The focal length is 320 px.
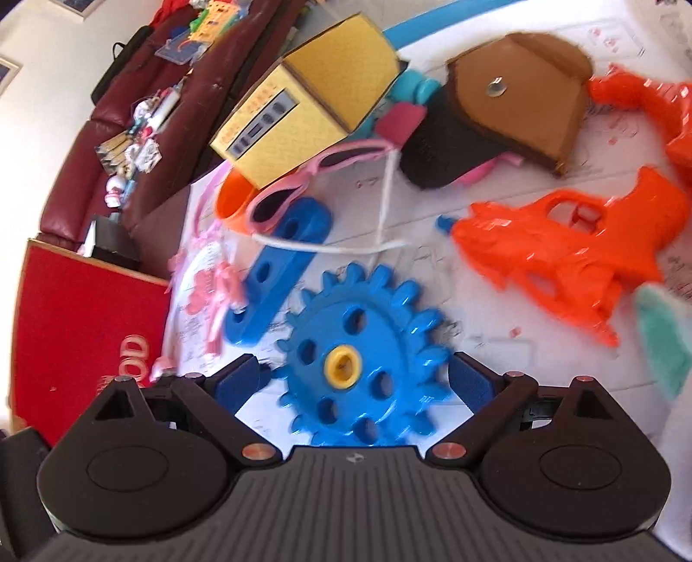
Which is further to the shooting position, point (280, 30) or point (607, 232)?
point (280, 30)

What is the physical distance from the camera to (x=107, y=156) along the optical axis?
1195 millimetres

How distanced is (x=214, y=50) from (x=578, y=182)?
71.05 inches

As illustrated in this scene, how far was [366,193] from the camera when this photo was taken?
0.229 meters

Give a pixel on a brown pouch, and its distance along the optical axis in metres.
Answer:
(519, 94), 0.147 metres

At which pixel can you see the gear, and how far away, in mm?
[363, 362], 176 mm

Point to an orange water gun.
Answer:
(570, 255)

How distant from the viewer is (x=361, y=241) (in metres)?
0.219

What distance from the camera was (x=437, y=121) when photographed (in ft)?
0.606

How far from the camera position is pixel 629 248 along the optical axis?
3.90 inches

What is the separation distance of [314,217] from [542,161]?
15.6 centimetres

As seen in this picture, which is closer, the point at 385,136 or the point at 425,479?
the point at 425,479

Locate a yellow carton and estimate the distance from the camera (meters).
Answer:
(311,103), 0.145 meters

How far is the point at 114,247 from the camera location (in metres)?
0.551

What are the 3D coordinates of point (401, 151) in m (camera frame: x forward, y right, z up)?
(0.196, 0.030, 0.083)

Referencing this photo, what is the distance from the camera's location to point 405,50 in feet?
0.743

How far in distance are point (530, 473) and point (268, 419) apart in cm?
21.4

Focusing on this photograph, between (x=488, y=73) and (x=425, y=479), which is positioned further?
(x=488, y=73)

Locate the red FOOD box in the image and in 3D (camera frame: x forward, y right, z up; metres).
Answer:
(78, 320), at (0.274, -0.325, -0.046)

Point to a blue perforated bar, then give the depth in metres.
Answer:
(281, 276), 0.234 metres

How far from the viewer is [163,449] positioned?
0.051 meters

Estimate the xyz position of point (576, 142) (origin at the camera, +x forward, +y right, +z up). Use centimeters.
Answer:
(14.4, 12.9, 8.1)

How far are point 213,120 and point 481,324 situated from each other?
135.6 cm
